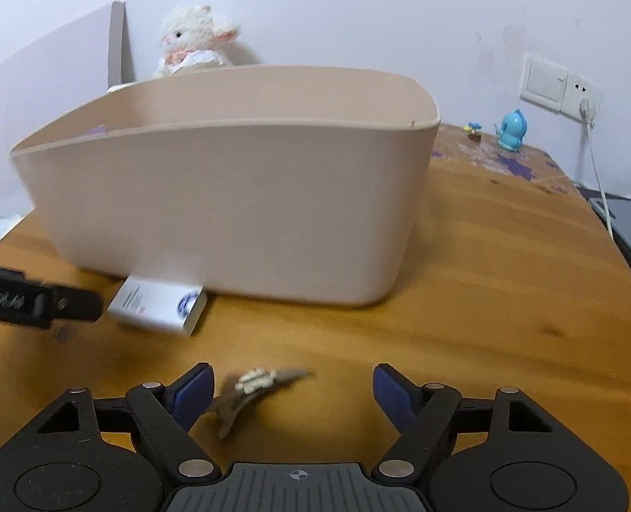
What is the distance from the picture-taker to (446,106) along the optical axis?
546 millimetres

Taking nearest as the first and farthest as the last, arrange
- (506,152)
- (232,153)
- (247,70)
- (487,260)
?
(232,153), (487,260), (247,70), (506,152)

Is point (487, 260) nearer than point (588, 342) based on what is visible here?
No

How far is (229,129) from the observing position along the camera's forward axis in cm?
12.9

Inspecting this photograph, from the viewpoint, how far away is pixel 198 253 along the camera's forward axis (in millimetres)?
182

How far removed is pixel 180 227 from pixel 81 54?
72.4cm

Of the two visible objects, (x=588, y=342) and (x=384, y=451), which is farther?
(x=588, y=342)

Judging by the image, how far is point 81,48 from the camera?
1.698 feet

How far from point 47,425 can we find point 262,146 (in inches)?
4.87

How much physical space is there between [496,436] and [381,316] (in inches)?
5.84

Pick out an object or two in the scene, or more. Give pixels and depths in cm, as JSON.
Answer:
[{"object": "flat white box", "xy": [160, 306], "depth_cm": 19.2}, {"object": "plush lamb", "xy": [192, 37], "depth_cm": 46.0}, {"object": "beige plastic basket", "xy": [227, 209], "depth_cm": 15.8}]

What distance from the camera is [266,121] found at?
5.01 inches

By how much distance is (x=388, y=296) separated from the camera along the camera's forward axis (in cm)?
22.2

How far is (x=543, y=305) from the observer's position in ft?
0.713

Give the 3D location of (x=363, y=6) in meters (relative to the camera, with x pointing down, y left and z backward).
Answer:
(-0.435, -0.086, -0.466)

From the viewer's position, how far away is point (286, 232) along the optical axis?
163mm

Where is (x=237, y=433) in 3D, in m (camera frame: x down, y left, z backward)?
(0.087, 0.038, -0.147)

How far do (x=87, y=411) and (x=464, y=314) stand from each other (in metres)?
0.215
